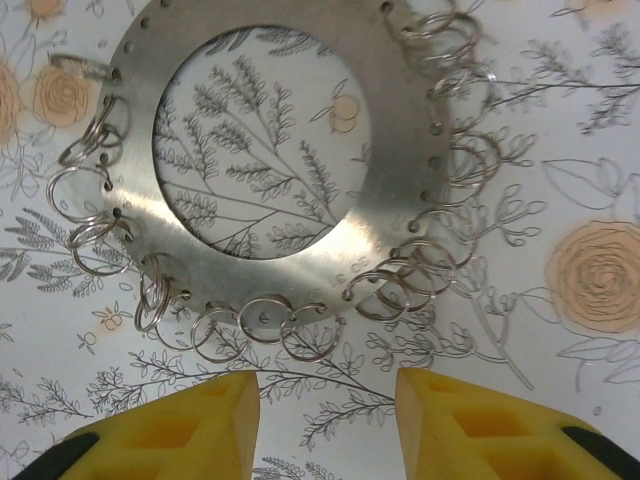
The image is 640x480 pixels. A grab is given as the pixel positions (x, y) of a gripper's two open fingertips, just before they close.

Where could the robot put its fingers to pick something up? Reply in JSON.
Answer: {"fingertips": [[142, 336], [178, 260]]}

